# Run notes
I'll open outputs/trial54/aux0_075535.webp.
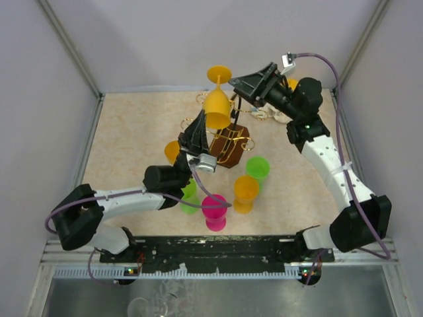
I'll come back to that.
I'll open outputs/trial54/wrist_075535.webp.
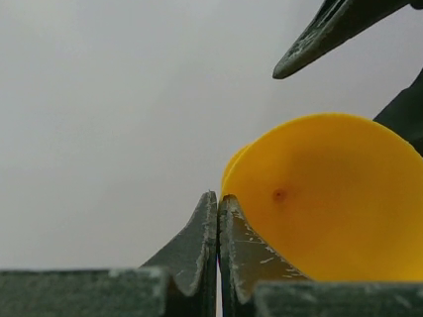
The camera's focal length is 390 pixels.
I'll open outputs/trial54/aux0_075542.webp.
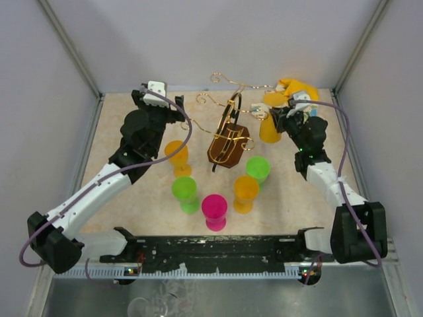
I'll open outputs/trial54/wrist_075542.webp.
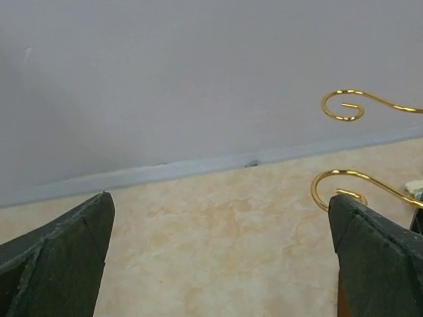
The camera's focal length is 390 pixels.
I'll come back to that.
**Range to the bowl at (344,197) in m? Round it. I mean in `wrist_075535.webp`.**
0.17 meters

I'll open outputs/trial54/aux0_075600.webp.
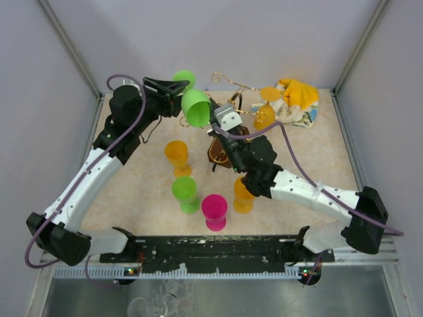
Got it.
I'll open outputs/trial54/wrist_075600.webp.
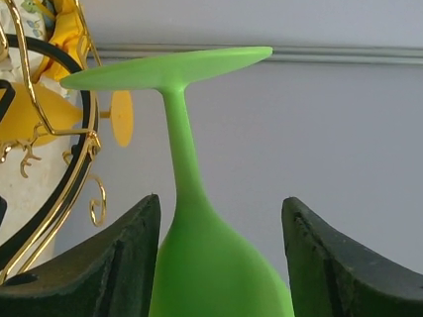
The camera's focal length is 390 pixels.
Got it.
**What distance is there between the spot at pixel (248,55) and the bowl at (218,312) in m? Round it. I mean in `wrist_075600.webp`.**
0.09 meters

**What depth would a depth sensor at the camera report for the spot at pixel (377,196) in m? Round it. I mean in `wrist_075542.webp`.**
0.60 meters

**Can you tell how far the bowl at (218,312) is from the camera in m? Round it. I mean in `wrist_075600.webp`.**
0.12 meters

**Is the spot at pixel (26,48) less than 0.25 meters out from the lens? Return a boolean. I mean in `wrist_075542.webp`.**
false

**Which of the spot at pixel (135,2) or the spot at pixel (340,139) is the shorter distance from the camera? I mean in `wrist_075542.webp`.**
the spot at pixel (135,2)

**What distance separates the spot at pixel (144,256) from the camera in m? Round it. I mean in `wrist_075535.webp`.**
0.65 meters

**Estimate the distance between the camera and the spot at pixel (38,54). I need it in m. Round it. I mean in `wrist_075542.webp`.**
0.53 meters

